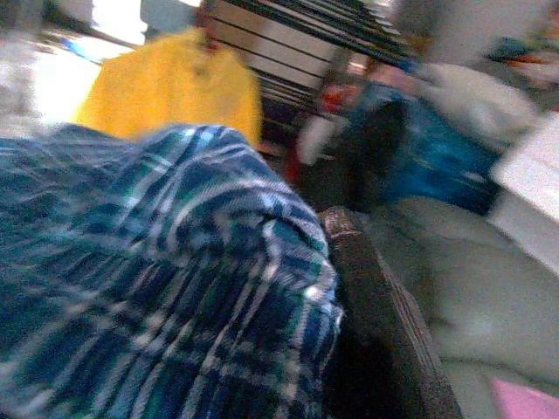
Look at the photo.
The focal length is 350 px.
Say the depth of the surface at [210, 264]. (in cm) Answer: Approximately 7.3 cm.
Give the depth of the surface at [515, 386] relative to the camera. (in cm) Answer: 60.9 cm from the camera.
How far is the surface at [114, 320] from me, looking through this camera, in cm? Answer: Roughly 6.9 cm from the viewpoint.
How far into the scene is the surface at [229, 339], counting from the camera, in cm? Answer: It's about 6.5 cm away.
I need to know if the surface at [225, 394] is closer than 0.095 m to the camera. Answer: Yes
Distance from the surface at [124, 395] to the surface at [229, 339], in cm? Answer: 2.0 cm
